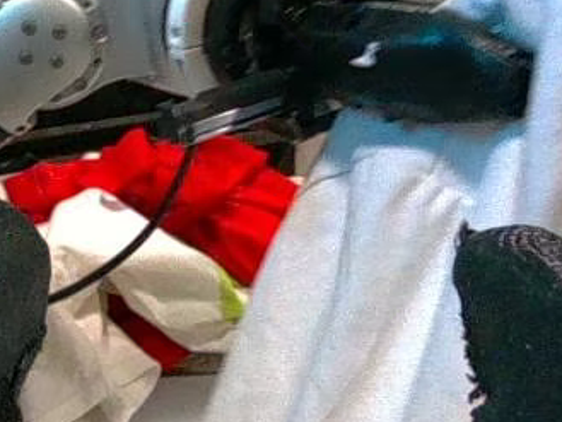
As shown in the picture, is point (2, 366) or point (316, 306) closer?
point (2, 366)

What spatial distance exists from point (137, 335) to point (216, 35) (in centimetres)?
31.6

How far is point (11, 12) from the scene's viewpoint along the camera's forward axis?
0.25 m

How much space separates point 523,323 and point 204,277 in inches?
15.83

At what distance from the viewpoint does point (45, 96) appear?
0.27 m

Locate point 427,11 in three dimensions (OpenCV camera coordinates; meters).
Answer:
(0.038, -0.053, 0.184)

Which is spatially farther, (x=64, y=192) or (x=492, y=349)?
(x=64, y=192)

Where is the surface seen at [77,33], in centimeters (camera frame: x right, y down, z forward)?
(-8.0, -7.0, 25.8)

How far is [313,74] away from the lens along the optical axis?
0.697 feet

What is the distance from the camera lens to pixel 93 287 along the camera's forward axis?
46.6cm

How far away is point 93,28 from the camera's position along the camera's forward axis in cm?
26.1

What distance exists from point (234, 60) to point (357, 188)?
68 mm

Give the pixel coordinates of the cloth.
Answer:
(421, 291)

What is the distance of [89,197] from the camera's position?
501 millimetres

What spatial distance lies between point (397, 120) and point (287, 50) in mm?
45

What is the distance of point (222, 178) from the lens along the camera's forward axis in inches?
23.84

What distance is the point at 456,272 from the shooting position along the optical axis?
103 millimetres

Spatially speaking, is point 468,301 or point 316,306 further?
point 316,306
